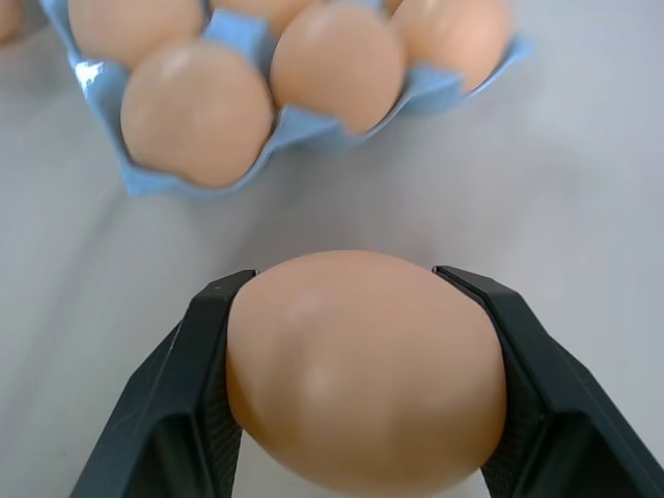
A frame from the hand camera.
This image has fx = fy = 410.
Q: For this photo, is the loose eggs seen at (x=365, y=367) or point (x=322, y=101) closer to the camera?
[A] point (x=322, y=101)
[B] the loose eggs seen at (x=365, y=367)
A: B
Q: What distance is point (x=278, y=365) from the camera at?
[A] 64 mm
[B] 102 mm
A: A
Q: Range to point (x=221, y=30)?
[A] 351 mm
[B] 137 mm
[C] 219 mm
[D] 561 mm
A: B
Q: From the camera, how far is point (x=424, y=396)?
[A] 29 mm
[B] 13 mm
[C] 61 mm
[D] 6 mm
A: C
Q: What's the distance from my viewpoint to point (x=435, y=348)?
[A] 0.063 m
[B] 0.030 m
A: A
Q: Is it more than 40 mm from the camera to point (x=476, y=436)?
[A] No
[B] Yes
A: B
